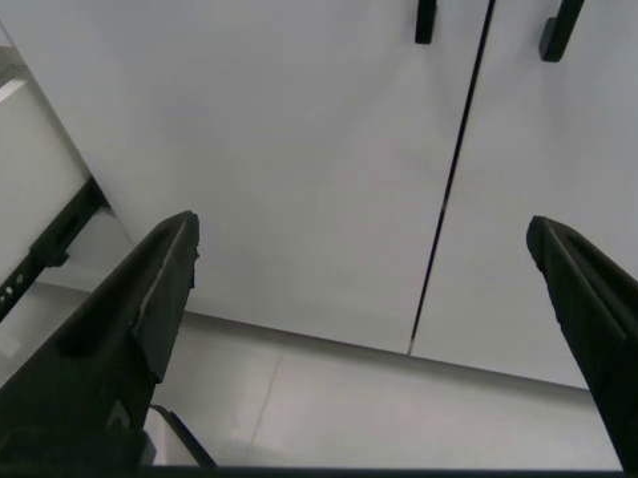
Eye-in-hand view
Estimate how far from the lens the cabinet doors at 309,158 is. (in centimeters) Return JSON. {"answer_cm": 37.6}
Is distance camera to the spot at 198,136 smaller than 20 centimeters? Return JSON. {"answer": false}
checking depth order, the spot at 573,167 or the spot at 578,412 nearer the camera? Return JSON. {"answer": "spot at 573,167"}
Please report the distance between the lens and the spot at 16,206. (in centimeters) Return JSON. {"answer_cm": 40.4}
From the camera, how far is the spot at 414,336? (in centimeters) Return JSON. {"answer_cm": 55.4}
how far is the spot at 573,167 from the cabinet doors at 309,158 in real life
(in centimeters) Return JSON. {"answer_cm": 20.9}
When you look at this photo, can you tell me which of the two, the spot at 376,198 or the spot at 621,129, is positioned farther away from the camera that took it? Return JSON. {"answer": "spot at 376,198"}
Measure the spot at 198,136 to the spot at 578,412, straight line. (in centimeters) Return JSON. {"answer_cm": 60.0}
